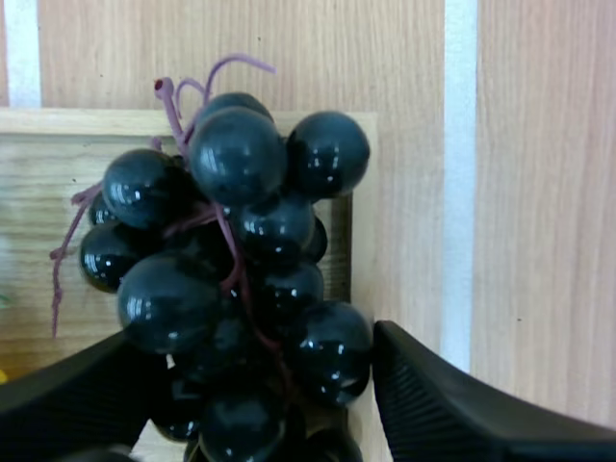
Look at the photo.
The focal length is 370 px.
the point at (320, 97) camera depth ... 5 inches
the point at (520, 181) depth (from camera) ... 6 inches
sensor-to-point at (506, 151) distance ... 6 inches
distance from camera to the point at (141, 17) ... 5 inches
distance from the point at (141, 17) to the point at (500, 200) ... 6 inches
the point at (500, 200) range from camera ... 6 inches
